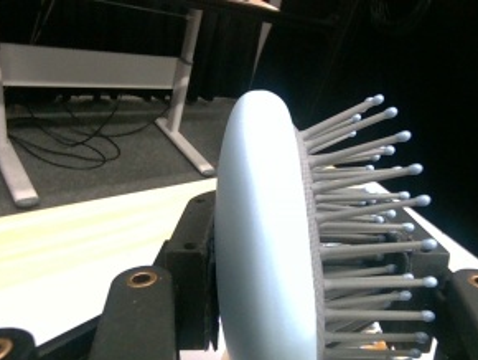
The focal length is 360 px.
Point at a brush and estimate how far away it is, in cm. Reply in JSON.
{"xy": [310, 233], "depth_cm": 7.1}
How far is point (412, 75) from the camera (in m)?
1.253
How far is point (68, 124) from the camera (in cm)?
159.8
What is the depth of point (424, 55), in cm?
121.6
